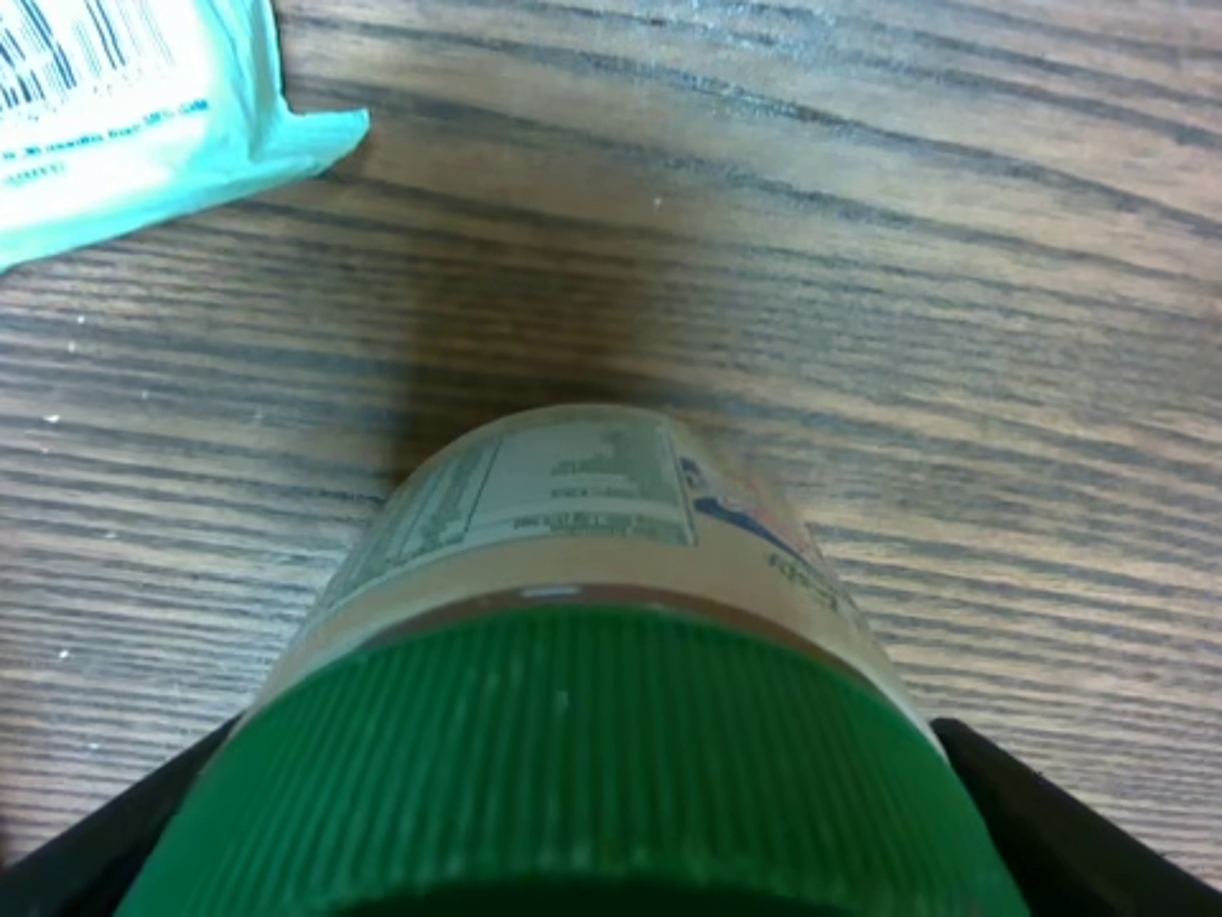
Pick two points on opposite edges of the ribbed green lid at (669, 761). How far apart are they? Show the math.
Real size ~ 5.9 cm
Edges: (215, 761), (943, 761)
Size in the image = 943 - 215 = 728 px
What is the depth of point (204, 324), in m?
0.111
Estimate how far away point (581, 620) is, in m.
0.064
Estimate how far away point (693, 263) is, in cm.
11.1
